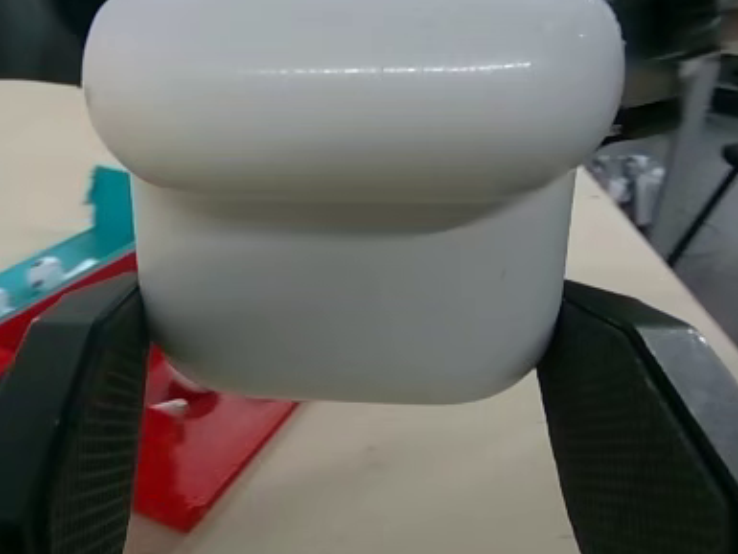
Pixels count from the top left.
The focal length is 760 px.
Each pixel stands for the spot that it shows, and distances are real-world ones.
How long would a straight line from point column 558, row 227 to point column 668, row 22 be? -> about 106 millimeters
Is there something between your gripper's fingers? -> Yes, there is.
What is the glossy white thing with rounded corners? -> It looks like a small white plastic case with a rounded lid, possibly an earbud case.
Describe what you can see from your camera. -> A glossy white rounded case is held between two dark gripper fingers, filling much of the view. Behind it is a pale tabletop with a shiny red object and a teal object on the left. The floor and some blurry clutter show at the upper right.
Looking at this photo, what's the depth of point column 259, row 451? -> about 227 millimeters
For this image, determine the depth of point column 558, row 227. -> about 86 millimeters
